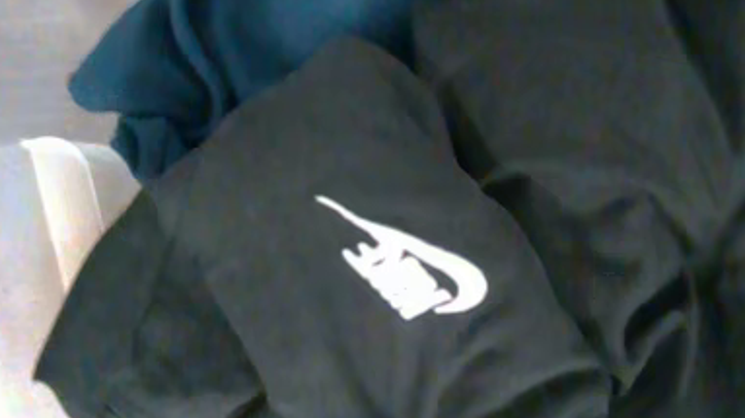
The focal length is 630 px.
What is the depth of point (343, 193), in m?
0.173
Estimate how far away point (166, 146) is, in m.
0.220
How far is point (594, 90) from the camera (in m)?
0.204
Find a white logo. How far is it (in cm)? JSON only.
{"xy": [388, 267], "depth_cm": 17.3}
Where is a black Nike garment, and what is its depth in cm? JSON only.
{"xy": [391, 397], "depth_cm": 17.8}
